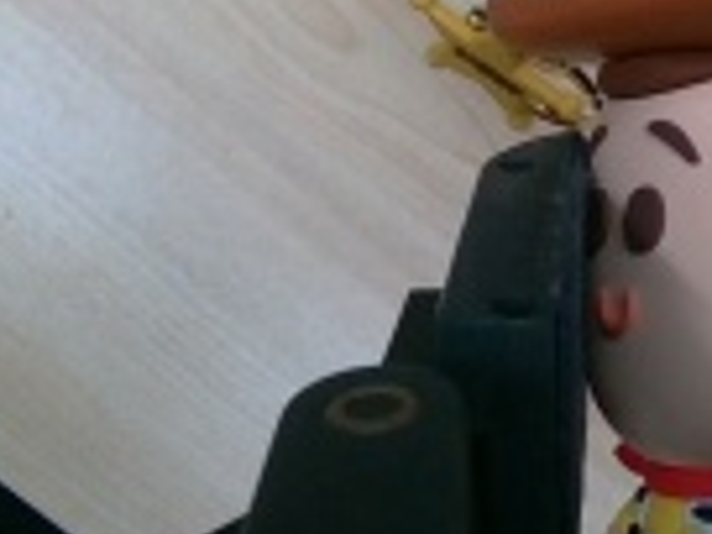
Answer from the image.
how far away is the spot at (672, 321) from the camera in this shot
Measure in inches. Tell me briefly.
Around 3.6 inches.

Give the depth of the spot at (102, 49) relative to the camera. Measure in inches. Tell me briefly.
Looks like 11.3 inches.

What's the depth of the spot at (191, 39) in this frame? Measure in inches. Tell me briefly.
11.1 inches from the camera.

